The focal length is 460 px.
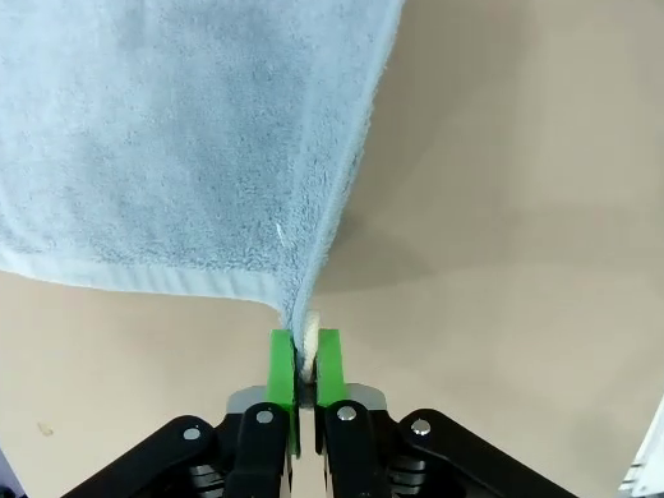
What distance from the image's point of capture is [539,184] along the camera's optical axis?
0.708ft

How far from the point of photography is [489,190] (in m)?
0.221

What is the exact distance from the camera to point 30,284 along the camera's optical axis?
11.26 inches

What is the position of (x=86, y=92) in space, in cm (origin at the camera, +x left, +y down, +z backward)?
(14.0, -8.9, -22.9)

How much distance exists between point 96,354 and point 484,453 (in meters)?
0.289

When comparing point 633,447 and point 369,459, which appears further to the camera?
point 633,447

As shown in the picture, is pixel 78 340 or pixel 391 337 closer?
pixel 391 337

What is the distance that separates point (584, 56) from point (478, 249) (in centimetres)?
11.3

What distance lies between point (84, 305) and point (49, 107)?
13.4 cm

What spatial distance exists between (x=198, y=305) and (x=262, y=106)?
0.123m

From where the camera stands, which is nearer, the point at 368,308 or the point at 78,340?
the point at 368,308

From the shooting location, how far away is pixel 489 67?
19.9cm

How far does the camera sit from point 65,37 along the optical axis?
0.218m

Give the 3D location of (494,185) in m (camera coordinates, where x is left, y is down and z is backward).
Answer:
(-0.081, -0.031, -0.219)

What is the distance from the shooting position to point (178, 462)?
9.0 centimetres

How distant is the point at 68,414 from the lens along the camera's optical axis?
331 millimetres

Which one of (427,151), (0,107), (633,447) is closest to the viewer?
(427,151)

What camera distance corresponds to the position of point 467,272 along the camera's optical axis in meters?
0.238

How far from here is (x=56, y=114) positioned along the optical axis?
23.6 centimetres

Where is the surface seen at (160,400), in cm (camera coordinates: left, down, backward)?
(12.1, 10.9, -30.3)

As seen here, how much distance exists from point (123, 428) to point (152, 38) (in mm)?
285

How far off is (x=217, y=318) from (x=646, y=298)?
10.09 inches

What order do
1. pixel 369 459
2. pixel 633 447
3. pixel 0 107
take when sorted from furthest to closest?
pixel 633 447 → pixel 0 107 → pixel 369 459
